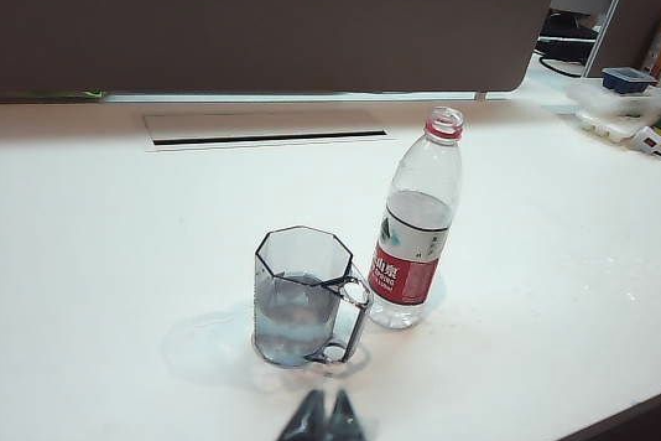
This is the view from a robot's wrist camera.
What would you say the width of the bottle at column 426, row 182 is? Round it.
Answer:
6 cm
